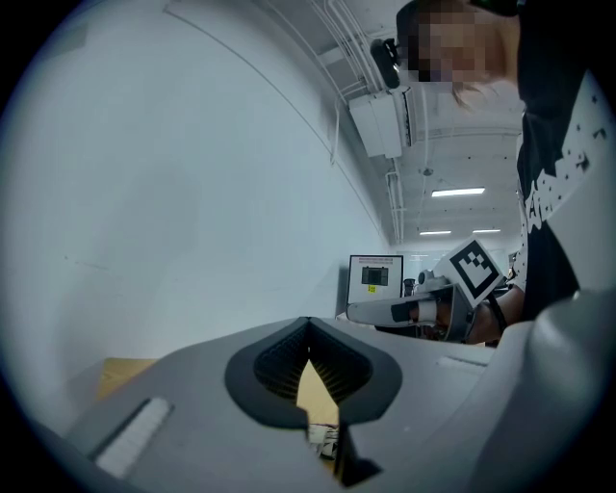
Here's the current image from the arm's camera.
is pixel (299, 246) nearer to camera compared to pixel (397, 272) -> Yes
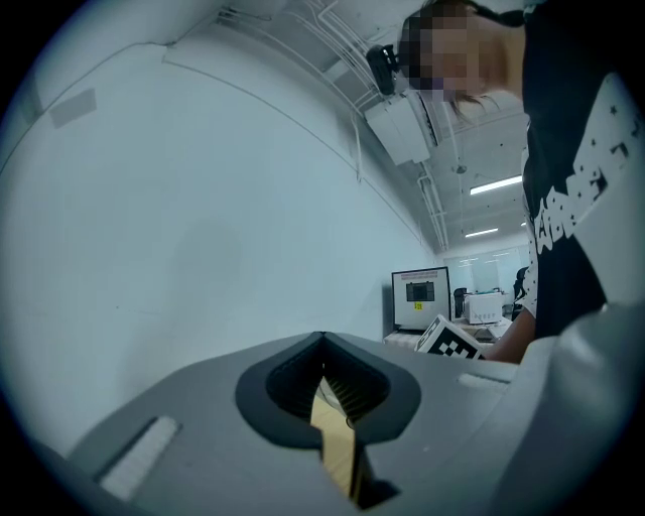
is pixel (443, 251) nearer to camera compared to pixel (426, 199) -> No
